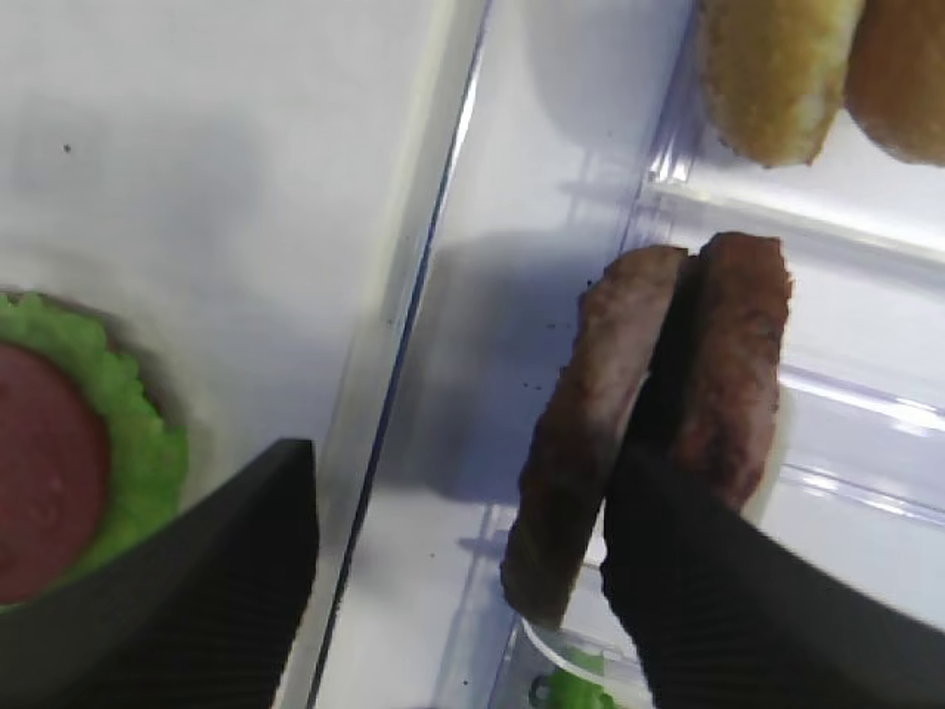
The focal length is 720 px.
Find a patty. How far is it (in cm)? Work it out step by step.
Location: (53, 439)
Endpoints: (55, 367), (55, 578)
Size in the image = 578 - 367 = 211 px
Actual size ≈ 6.6 cm
Depth = focal length × actual size / size in the image = 720 × 6.6 / 211 = 22.5 cm
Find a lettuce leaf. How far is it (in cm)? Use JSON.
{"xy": [149, 449], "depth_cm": 22.1}
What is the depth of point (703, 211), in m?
0.210
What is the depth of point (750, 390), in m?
0.126
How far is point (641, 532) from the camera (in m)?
0.106
